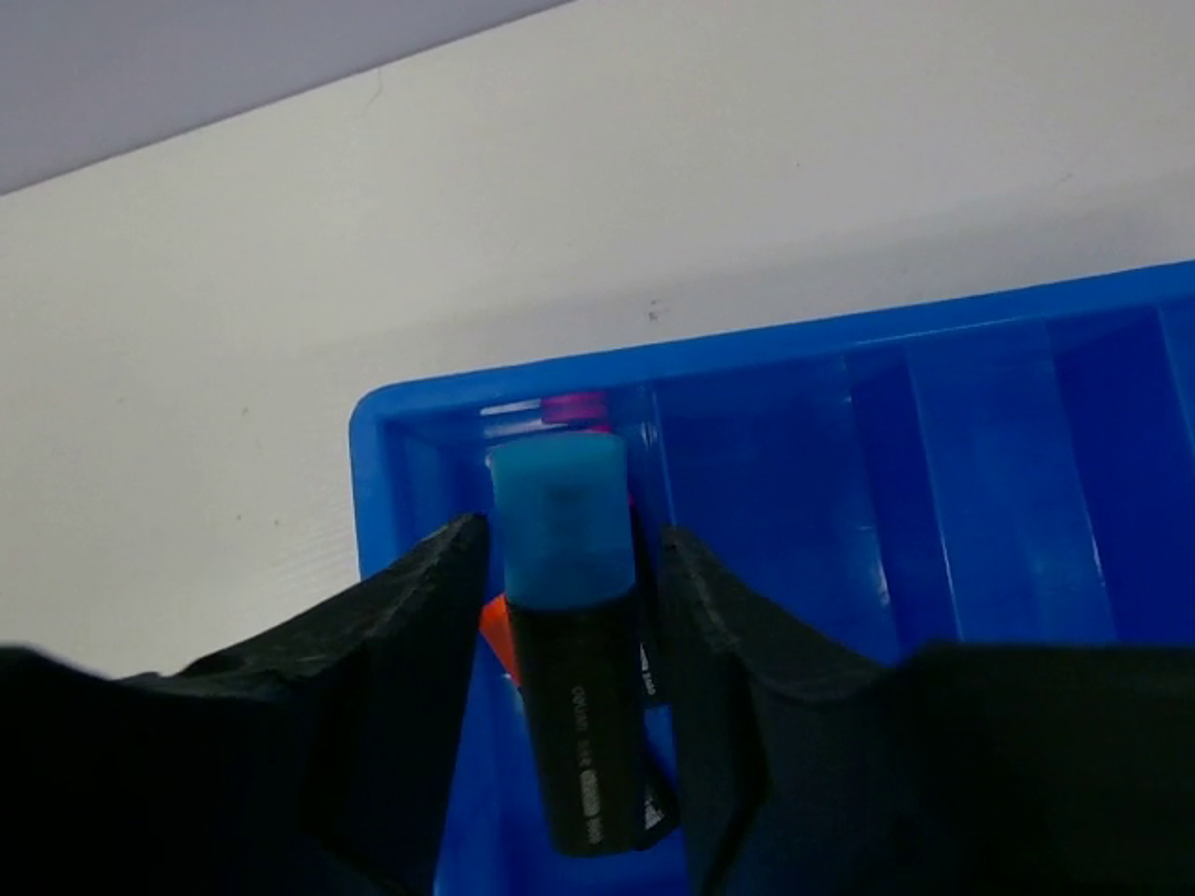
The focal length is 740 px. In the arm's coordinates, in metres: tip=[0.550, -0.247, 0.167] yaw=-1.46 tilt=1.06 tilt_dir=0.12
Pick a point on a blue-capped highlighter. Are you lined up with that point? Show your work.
Blue-capped highlighter: at (562, 512)
Where the gripper would land, going straight down: (567, 536)
Error right in the image: about 0.000 m
Error up in the image: about 0.005 m
Image right, in the arm's axes = (cos(yaw), sin(yaw)) = (cos(-1.46), sin(-1.46)) = (0.111, -0.994)
Image up, in the arm's axes = (-sin(yaw), cos(yaw)) = (0.994, 0.111)
Move = error right * image right + error up * image up = 0.000 * (0.111, -0.994) + 0.005 * (0.994, 0.111) = (0.005, 0.001) m
New position = tip + move = (0.550, -0.247) + (0.005, 0.001) = (0.555, -0.246) m
Distance to move = sqrt(0.005^2 + 0.001^2) = 0.005 m
Lined up (within 0.02 m)? 0.005 < 0.02, so yes
